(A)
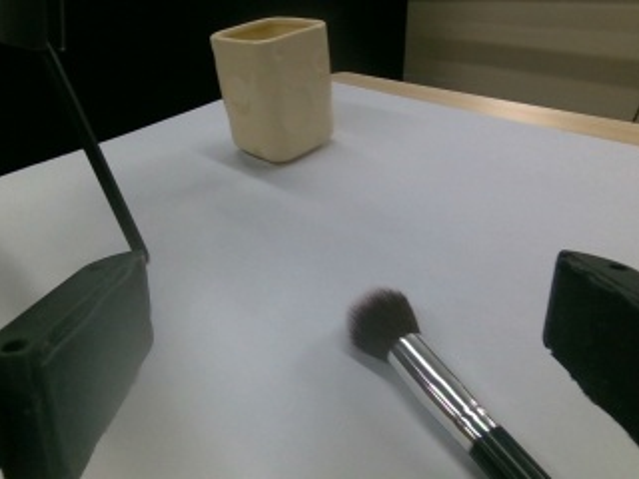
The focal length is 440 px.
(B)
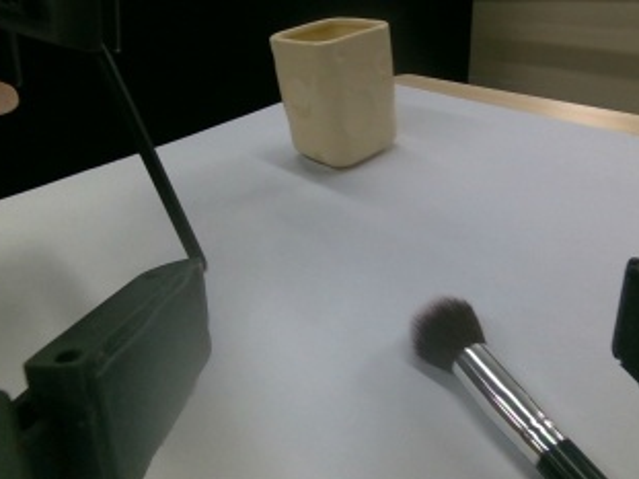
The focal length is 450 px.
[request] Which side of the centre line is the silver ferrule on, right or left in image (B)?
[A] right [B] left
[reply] A
